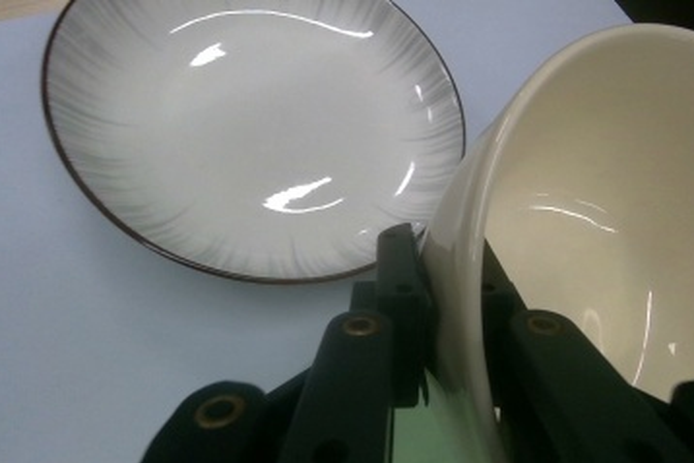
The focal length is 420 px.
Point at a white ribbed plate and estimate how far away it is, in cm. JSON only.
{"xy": [249, 136], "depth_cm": 20.1}
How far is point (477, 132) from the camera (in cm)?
25.4
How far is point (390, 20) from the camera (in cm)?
23.1
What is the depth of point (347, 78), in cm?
22.9
